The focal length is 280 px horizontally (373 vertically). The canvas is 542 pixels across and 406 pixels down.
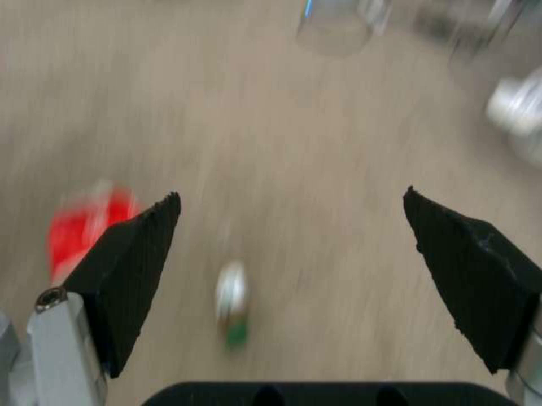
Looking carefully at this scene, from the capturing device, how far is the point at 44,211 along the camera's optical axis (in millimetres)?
522

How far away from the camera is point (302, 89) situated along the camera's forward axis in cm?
84.5

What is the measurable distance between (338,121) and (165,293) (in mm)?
569

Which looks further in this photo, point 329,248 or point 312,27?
point 312,27

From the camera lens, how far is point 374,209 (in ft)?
2.087

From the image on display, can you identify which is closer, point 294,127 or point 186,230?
point 186,230

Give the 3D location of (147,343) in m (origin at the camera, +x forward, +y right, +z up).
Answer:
(0.431, -0.196, -0.165)

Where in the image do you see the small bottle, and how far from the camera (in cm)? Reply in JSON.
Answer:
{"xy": [233, 299], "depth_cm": 43.8}

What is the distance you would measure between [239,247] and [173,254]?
0.401 ft

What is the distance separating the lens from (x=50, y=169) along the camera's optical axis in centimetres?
57.2

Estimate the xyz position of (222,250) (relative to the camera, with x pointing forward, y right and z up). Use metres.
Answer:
(0.530, -0.096, -0.068)

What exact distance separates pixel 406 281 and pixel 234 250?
347mm

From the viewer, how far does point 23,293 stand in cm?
44.4

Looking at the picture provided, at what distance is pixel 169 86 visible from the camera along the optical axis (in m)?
0.768

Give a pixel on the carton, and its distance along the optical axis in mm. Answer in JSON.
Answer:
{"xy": [84, 231], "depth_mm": 478}

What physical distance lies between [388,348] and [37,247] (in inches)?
24.94

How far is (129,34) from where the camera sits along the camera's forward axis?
0.877 meters

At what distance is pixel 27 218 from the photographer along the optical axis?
511 mm

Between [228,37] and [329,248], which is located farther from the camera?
[228,37]
